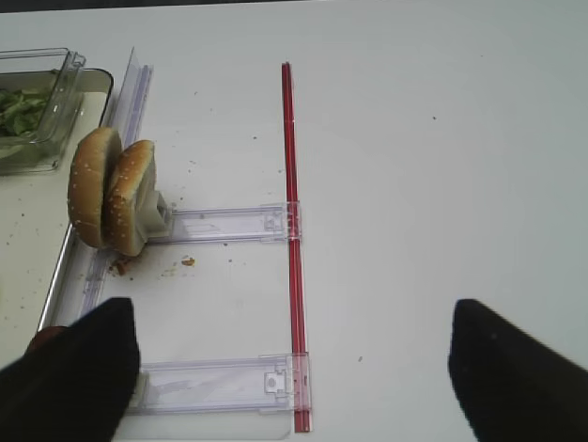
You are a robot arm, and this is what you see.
pixel <487, 209> distance from viewpoint - 39 centimetres
pixel <106, 422> distance from viewpoint - 10 centimetres
pixel <224, 272> distance from viewpoint - 37 centimetres
pixel <432, 266> distance from viewpoint - 36 centimetres
pixel <433, 312> distance from viewpoint - 34 centimetres
